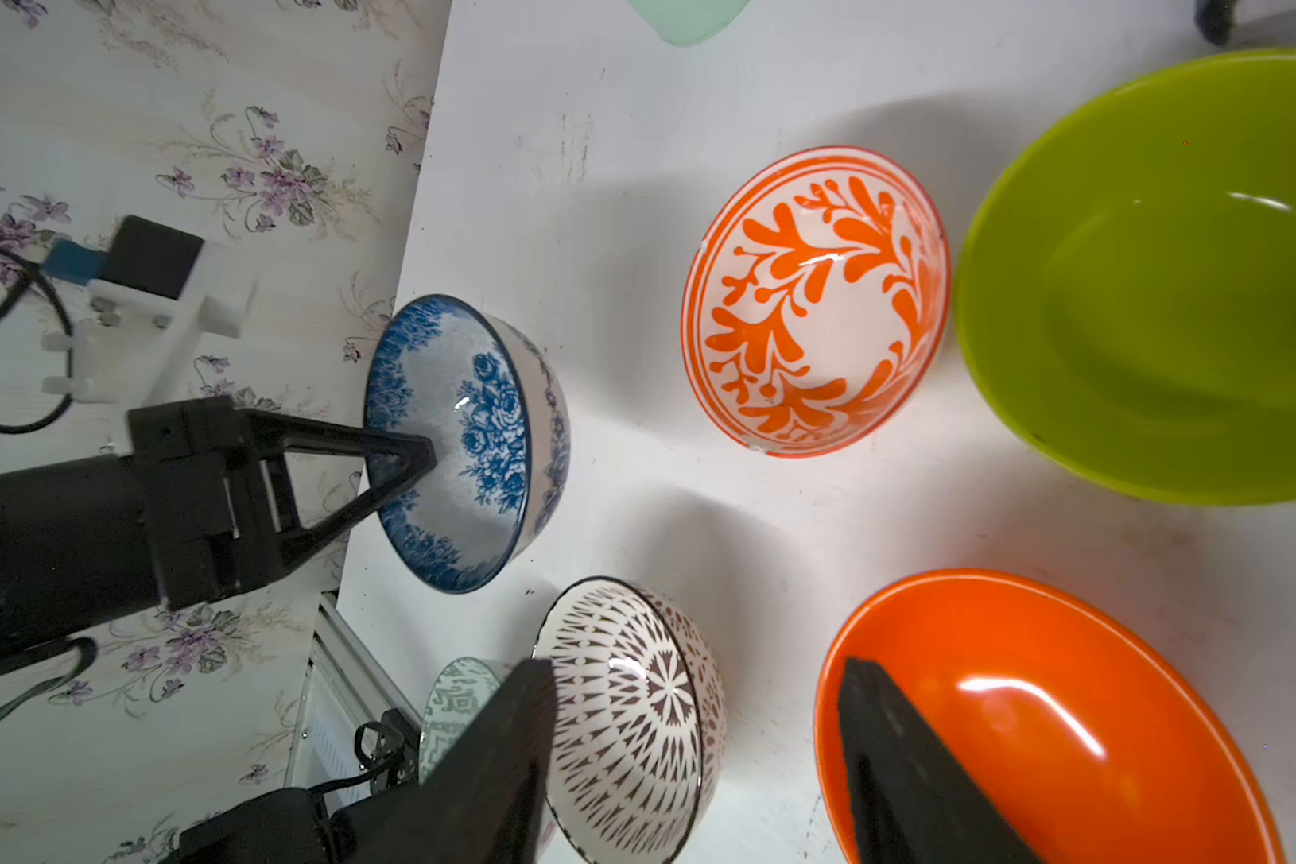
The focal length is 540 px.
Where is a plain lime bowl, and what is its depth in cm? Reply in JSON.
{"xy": [1200, 296], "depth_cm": 16.8}
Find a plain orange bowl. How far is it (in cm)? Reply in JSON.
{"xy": [1077, 730], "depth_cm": 17.3}
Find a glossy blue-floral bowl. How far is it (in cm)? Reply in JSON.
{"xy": [463, 385], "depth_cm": 26.9}
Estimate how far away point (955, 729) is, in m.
0.191
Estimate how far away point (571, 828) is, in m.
0.243
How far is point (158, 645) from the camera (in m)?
0.524
